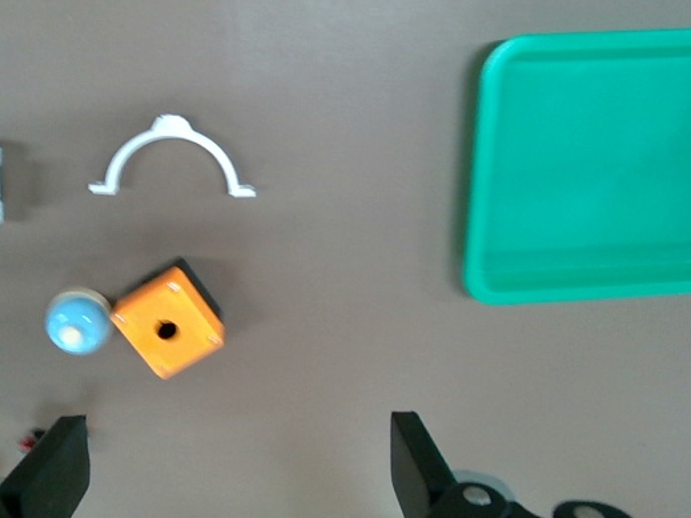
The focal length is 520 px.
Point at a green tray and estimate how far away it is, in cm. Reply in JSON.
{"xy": [582, 209], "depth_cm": 53.5}
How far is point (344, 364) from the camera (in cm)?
57.8
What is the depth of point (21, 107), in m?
0.467
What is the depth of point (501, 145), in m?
0.507
